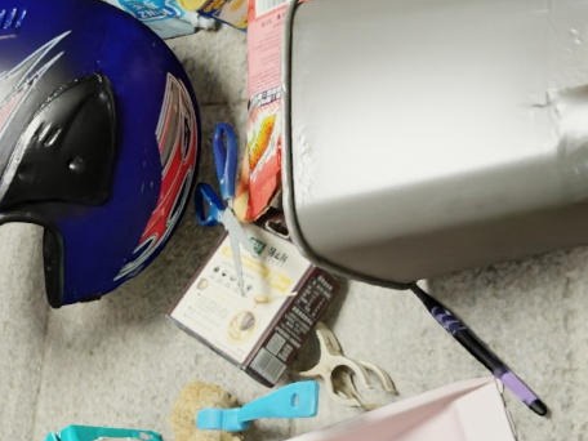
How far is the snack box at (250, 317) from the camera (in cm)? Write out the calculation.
Edge pixels: (206, 261), (311, 333)
True span across the view ≈ 10.5 cm
Apparent span = √((311 - 206)² + (333 - 261)²) = 127 px
Focal length ≈ 1180 px
Distance = focal length × true span / apparent span = 1180 × 10.5 / 127 = 97.6 cm
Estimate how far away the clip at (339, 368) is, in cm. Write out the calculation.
Edge pixels: (316, 331), (398, 395)
True span across the view ≈ 8.3 cm
Apparent span = √((398 - 316)² + (395 - 331)²) = 104 px
Distance = focal length × true span / apparent span = 1180 × 8.3 / 104 = 94.2 cm
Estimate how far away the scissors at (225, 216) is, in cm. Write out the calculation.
Edge pixels: (218, 123), (251, 297)
True span across the view ≈ 14.5 cm
Apparent span = √((251 - 218)² + (297 - 123)²) = 177 px
Distance = focal length × true span / apparent span = 1180 × 14.5 / 177 = 96.7 cm
